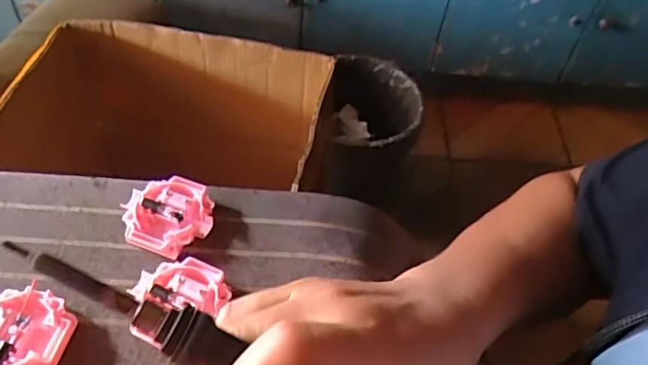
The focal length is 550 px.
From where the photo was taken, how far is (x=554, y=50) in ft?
4.536

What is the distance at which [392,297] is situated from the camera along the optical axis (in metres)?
0.266

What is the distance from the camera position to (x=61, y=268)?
21.5 cm

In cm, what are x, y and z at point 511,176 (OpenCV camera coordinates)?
(46.9, -1.6, 138.0)

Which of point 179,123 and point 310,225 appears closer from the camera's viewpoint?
point 310,225

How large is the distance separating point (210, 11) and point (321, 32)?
25.7 cm

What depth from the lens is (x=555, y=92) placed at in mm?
1478

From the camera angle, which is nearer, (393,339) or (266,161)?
(393,339)

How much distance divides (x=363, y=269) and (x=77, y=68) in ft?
2.111

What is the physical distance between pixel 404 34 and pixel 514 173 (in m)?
0.444

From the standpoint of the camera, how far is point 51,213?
1.145 ft

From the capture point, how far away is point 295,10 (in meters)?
1.294

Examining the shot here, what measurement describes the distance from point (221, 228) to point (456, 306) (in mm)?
152

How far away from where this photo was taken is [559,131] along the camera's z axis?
1.480 meters

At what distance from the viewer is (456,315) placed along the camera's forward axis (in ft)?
0.897

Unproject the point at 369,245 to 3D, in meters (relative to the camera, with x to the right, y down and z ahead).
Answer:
(0.029, 0.040, 0.351)

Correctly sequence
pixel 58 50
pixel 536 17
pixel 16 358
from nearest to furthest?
pixel 16 358, pixel 58 50, pixel 536 17

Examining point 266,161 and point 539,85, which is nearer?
point 266,161

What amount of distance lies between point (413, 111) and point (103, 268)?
866 millimetres

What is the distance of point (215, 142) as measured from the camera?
0.898 m

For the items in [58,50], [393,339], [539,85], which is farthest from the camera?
[539,85]

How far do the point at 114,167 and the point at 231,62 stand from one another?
1.054 feet

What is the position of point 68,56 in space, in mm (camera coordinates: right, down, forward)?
(-366, -181, 792)
